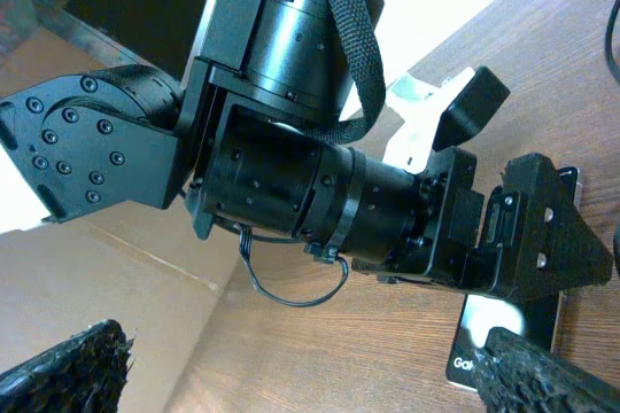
[request] How far must you still advance to be level with the black phone located at (531, 319)?
[reply] 0.109 m
[request] Is the target, the black phone located at (531, 319), left or right of where the fingers are?
[reply] Right
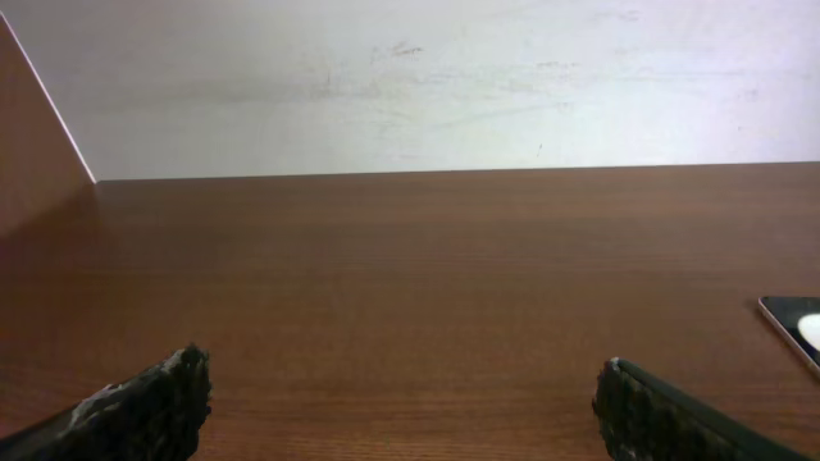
[request] How far must you still advance to be level with the black phone located at (792, 313)?
[reply] 0.199 m
[request] Is the target, the black phone located at (792, 313), left or right of where the fingers are?
[reply] Right
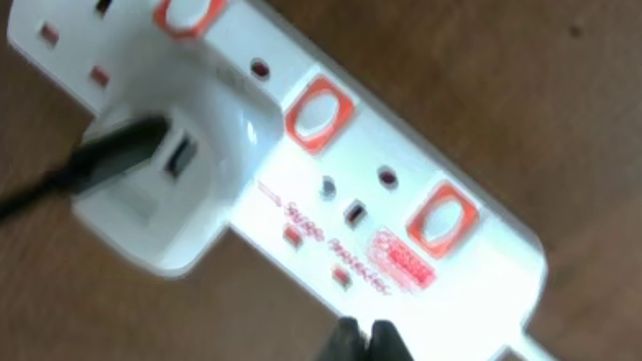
[request] How far must you still advance to be level with the white socket strip located at (293, 164)?
[reply] 0.088 m
[request] Is the target, the white socket strip located at (293, 164), left or right of where the fingers are?
[reply] Left
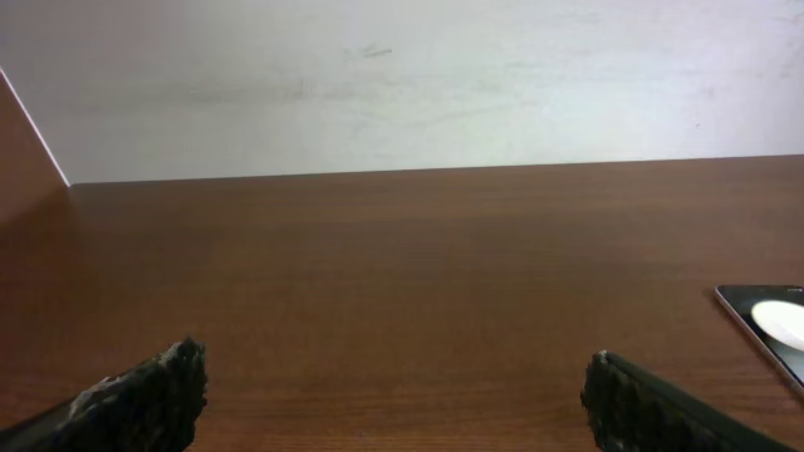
[request] How far must you still advance to be level with the black phone located at (749, 301)?
[reply] 0.207 m
[request] Is the target, the black phone located at (749, 301), left or right of where the fingers are?
[reply] Right
